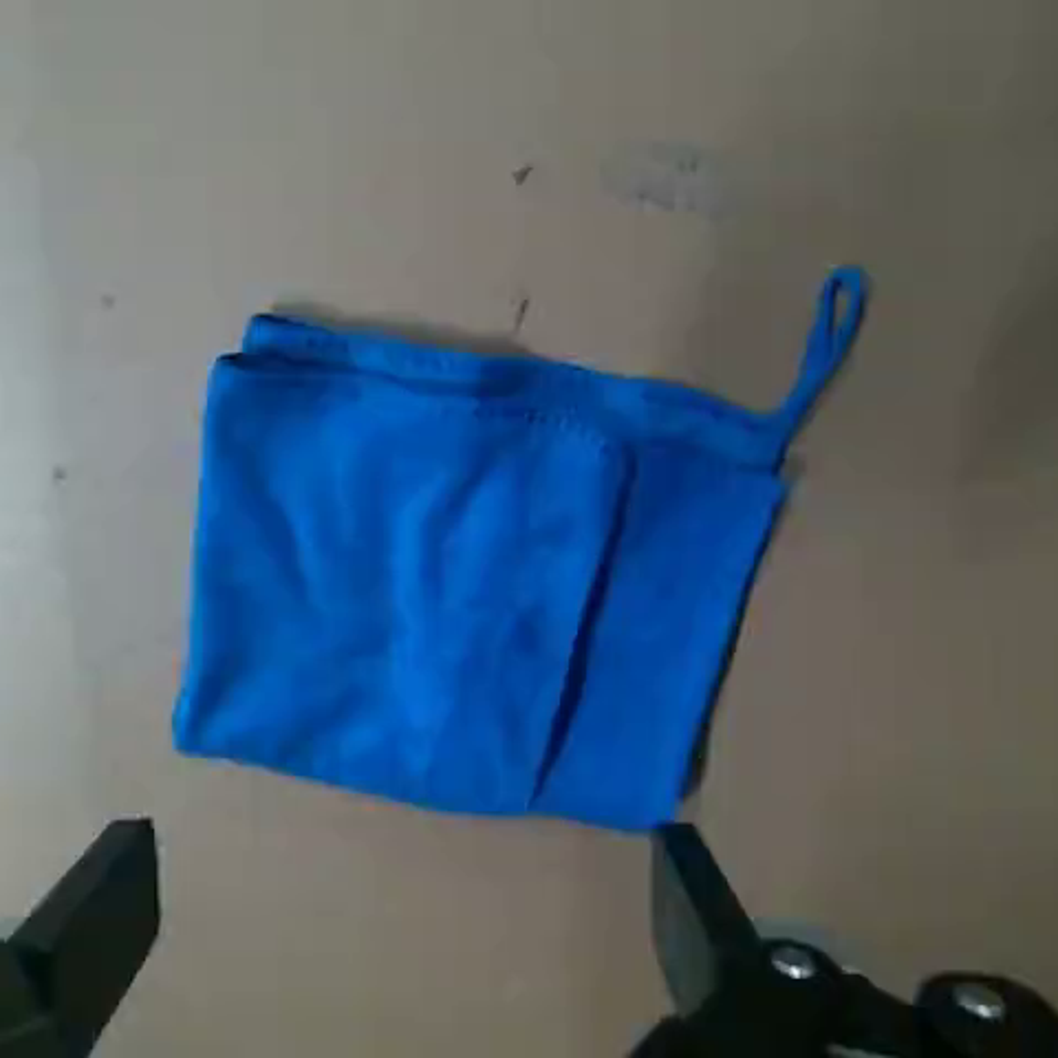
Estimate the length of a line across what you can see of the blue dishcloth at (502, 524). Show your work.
Physical span: about 16.9 cm
Opposite edges: (202, 493), (761, 551)
Span in the image = sqrt((761 - 202)^2 + (551 - 493)^2) = 562 px
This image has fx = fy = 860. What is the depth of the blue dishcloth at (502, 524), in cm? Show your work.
Distance from the camera = focal length * physical span / span in the image = 860 * 16.9 / 562 = 25.9 cm
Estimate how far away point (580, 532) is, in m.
0.254
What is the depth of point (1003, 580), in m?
0.268
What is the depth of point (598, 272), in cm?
23.9
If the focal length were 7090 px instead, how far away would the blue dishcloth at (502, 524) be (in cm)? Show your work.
Distance from the camera = focal length * physical span / span in the image = 7090 * 16.9 / 562 = 213.2 cm
